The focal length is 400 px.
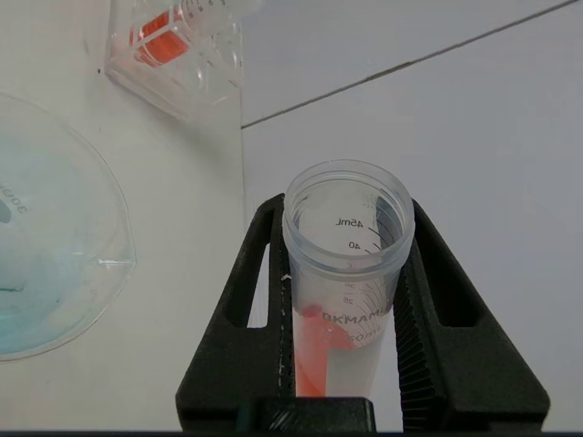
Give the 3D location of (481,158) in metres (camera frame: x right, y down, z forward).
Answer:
(0.154, -0.048, 0.314)

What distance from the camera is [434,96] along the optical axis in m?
0.347

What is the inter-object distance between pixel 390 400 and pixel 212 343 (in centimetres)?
27.0

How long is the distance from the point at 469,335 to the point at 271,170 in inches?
13.89

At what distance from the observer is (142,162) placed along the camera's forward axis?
311mm

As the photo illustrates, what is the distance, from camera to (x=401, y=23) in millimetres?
381

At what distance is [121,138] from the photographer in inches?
11.75

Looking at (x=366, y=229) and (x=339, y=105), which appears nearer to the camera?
(x=366, y=229)

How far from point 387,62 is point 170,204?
0.241 metres

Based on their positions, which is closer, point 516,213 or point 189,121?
point 516,213

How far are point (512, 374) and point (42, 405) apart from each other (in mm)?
231

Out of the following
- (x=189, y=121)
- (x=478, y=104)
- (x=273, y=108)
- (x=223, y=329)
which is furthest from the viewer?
(x=273, y=108)

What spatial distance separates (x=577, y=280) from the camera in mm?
263

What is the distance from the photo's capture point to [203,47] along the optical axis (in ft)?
0.962

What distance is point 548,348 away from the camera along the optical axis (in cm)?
26.2

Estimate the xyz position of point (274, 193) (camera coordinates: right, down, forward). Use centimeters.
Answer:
(-1.7, -2.5, 40.9)

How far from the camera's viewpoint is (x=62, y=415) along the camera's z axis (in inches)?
8.49
